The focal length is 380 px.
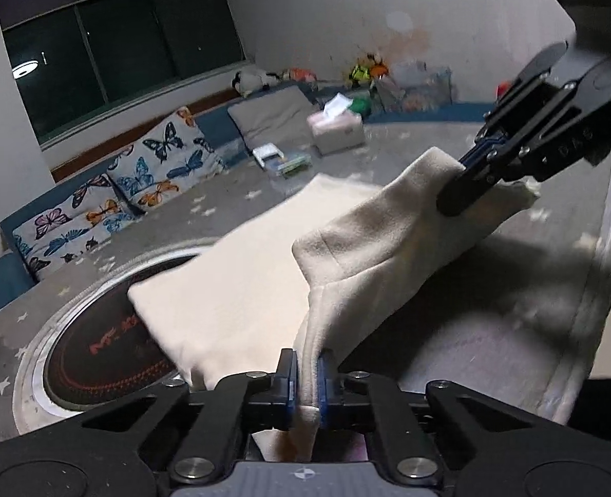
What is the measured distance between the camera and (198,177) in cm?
210.4

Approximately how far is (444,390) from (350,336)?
3.29 inches

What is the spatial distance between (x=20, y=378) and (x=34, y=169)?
1.975 meters

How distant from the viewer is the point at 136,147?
193.7 centimetres

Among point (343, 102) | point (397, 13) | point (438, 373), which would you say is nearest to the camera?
point (438, 373)

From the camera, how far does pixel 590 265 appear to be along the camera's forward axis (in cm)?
22.1

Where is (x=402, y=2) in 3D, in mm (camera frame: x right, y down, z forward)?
(621, -1587, 2033)

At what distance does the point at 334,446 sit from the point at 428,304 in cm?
11.8

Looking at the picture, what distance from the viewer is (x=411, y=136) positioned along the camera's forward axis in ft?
1.996

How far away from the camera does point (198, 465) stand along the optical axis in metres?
0.058

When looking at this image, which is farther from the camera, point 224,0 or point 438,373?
point 224,0

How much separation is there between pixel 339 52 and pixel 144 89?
1583 mm

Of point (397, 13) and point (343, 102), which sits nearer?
point (343, 102)

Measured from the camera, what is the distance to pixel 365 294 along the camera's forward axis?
175 mm

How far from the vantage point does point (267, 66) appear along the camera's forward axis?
125.62 inches

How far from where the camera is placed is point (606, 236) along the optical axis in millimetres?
242

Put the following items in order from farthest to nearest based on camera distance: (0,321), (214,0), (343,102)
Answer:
(214,0), (343,102), (0,321)

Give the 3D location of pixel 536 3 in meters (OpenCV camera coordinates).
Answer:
(1.246, -1.344, 1.466)

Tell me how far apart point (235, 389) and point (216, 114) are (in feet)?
8.114

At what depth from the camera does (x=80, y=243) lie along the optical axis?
1.620 m

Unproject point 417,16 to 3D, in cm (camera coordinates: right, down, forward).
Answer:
(70.3, -147.7, 202.8)

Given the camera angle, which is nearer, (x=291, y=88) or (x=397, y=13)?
(x=397, y=13)

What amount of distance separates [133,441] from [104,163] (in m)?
2.203
